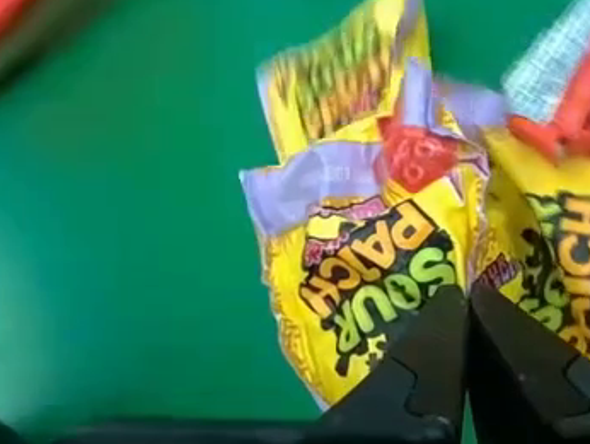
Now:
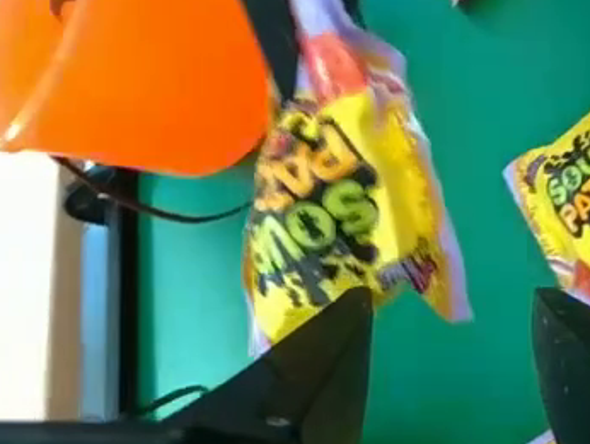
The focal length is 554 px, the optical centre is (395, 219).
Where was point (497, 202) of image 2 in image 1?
[248, 122]
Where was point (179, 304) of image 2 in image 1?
out of view
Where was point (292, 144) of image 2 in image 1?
moved
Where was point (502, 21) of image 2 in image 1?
out of view
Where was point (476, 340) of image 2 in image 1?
[196, 282]
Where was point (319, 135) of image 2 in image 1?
moved
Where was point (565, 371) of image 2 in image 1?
on the gripper
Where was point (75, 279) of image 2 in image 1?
out of view
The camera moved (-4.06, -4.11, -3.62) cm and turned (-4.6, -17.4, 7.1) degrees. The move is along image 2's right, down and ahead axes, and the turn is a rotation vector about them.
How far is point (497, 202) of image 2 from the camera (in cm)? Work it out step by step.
Same point in image 1: (248, 122)
Lens distortion: small
With the camera's turn undone = (248, 122) rotated by (4.6, 17.4, -7.1) degrees = (405, 88)
Parallax in y = 88 − 202 = -114 px
Pixels from centre = 88 − 219 = -131 px
Depth = (focal length × move down − pixels from centre × move ahead) ÷ parallax = (554 × (-4.11) − (-131) × (-3.62)) ÷ (-114) = (-2276.94 − 474.22) ÷ (-114) = -2751.16 ÷ (-114) = 24.1 cm
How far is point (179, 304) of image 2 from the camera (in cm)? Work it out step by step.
Same point in image 1: out of view, so can't triangulate
Estimated depth ≈ 38.4 cm
